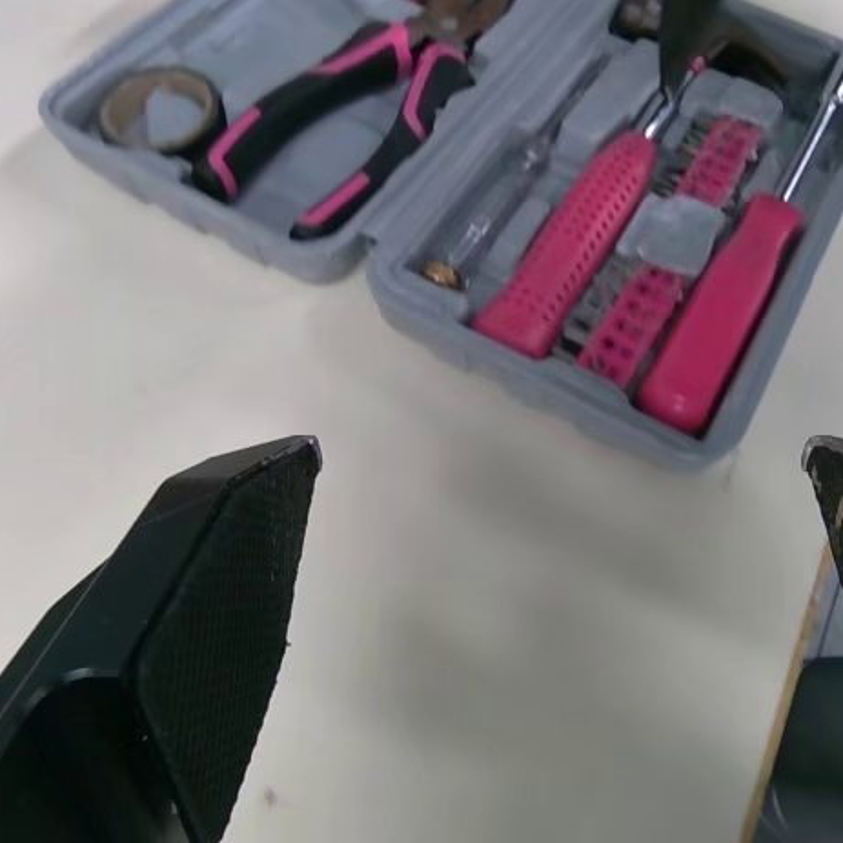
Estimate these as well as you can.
Range to the tape roll?

24.9 cm or so.

Let's figure out how wide the long pink handle is.

The long pink handle: about 2.1 cm.

